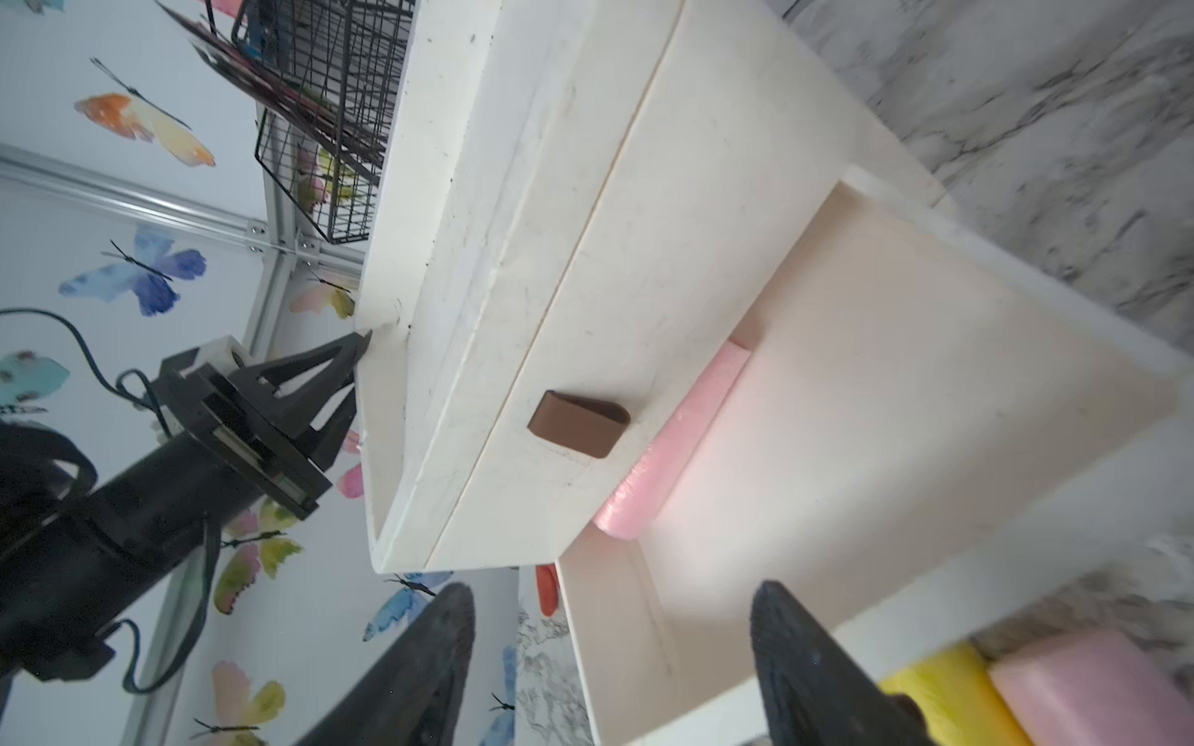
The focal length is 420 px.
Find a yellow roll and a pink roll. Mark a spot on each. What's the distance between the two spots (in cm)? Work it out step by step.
Yellow roll: at (947, 682), depth ~ 18.4 cm
Pink roll: at (632, 506), depth ~ 24.9 cm
Difference in the image plane ~ 14.4 cm
Depth difference = 24.9 - 18.4 = 6.5 cm
Distance = sqrt(difference in the image plane**2 + depth difference**2) = sqrt(14.4**2 + 6.5**2) = 15.8 cm
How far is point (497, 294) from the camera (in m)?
0.129
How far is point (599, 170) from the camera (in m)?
0.114
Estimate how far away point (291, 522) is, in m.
0.570
